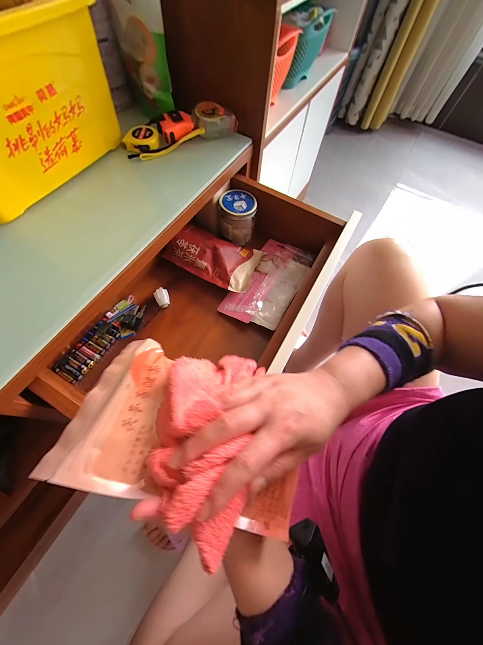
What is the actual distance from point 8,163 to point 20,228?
1.016 feet

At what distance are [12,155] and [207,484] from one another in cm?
46.9

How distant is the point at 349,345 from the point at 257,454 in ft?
0.58

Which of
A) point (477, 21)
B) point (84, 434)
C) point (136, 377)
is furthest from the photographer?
point (477, 21)

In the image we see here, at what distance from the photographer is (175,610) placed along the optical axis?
30.9 cm

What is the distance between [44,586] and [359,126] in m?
2.11

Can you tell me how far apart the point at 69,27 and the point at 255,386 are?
530 millimetres

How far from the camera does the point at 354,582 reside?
1.048ft

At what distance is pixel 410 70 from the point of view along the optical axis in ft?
2.78

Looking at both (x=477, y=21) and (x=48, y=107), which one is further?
(x=477, y=21)

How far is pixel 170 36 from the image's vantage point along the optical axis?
1.418 feet

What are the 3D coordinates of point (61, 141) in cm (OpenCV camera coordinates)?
(-27.4, -27.5, 37.0)

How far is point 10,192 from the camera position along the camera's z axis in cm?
34.8

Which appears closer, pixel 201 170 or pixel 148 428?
pixel 148 428

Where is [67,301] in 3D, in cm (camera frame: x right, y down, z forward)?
(-50.1, -6.1, 70.2)

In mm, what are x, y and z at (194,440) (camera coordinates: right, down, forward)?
(-36, 92, 190)

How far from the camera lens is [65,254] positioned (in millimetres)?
649

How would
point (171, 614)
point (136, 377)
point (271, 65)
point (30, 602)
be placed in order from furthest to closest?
point (30, 602), point (271, 65), point (171, 614), point (136, 377)

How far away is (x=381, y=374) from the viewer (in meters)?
0.26

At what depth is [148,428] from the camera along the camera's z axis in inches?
8.16

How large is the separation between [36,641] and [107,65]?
3.878ft

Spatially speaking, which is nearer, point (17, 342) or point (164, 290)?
point (164, 290)

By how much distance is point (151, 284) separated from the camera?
0.53 meters
